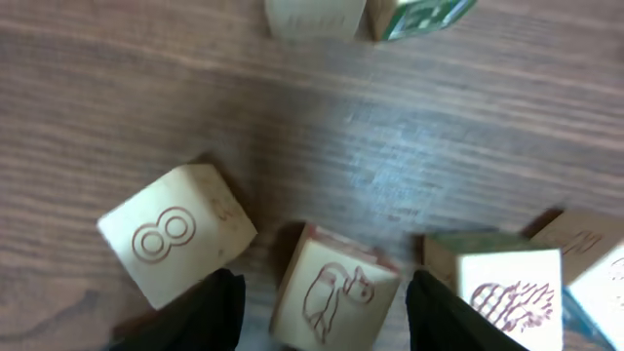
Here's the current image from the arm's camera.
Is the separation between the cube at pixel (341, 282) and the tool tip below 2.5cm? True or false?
true
